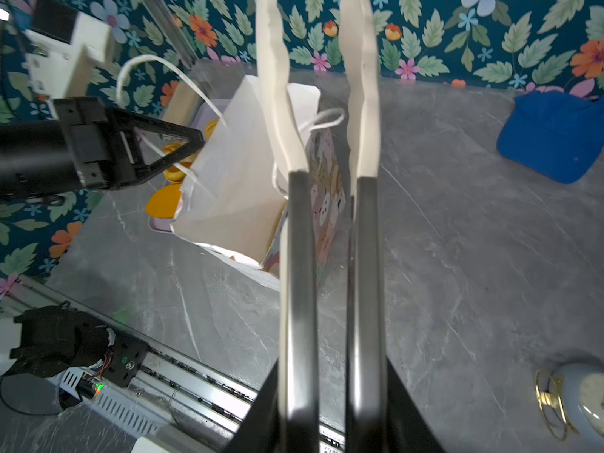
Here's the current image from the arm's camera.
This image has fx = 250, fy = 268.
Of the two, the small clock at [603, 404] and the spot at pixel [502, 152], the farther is the spot at pixel [502, 152].
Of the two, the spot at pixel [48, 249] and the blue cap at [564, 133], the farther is the spot at pixel [48, 249].
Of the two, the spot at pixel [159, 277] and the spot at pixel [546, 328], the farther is the spot at pixel [159, 277].
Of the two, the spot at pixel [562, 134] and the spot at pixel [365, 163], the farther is the spot at pixel [562, 134].
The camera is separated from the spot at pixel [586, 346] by 34.0 centimetres.
